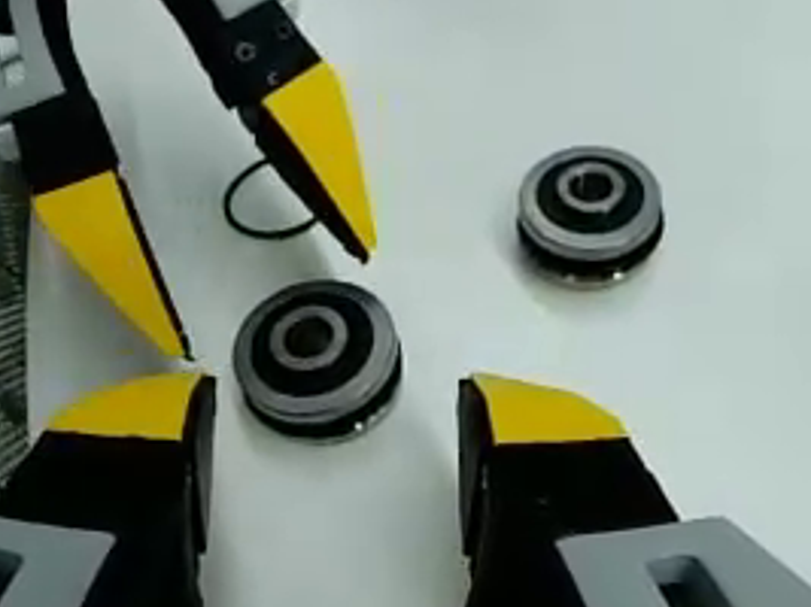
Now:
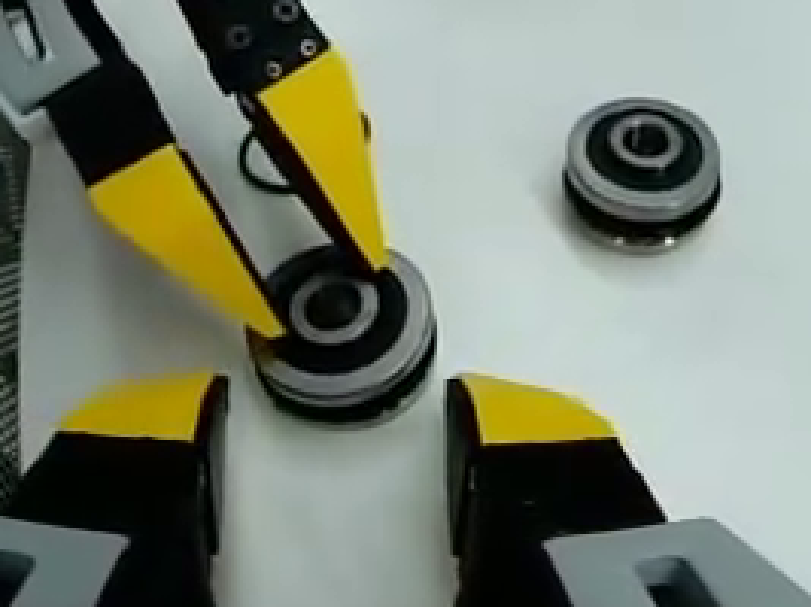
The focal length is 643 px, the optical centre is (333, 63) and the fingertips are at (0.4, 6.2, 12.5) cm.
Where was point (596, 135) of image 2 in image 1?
[546, 183]
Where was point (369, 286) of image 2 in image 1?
[339, 319]
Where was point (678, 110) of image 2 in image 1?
[623, 156]
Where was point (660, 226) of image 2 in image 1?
[607, 263]
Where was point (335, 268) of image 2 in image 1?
[313, 302]
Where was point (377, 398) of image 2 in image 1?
[349, 416]
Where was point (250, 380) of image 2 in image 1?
[235, 399]
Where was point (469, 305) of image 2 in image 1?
[431, 335]
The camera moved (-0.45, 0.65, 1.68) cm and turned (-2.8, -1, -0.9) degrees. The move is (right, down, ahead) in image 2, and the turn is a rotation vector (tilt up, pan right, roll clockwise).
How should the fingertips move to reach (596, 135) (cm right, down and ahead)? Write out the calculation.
Same point in image 1: (546, 183)
Lens distortion: too large to triangulate
Depth ≈ 15.7 cm
Right of the camera ≈ 6.9 cm
Down from the camera ≈ 1.9 cm
Offset = (right, down, depth) − fingertips = (6.9, 1.9, 15.7) − (0.4, 6.2, 12.5) = (6.5, -4.3, 3.2) cm
Between the fingers? no
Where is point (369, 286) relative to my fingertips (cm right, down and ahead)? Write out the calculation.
Same point in image 1: (339, 319)
Lens distortion: small
Corrected for the turn = (339, 319) rotated by (2.8, 1, 0.9) degrees = (346, 283)
Parallax in x = 346 − 369 = -23 px
Pixels from centre = 346 − 333 = 13 px
Depth = (focal length × move right − pixels from centre × move ahead) ÷ parallax = (643 × (-0.45) − 13 × 1.68) ÷ (-23) = (-289.35 − 21.84) ÷ (-23) = -311.19 ÷ (-23) = 13.5 cm
Right of the camera ≈ 0.8 cm
Down from the camera ≈ 4.9 cm
Offset = (right, down, depth) − fingertips = (0.8, 4.9, 13.5) − (0.4, 6.2, 12.5) = (0.4, -1.3, 1.0) cm
Between the fingers? maybe
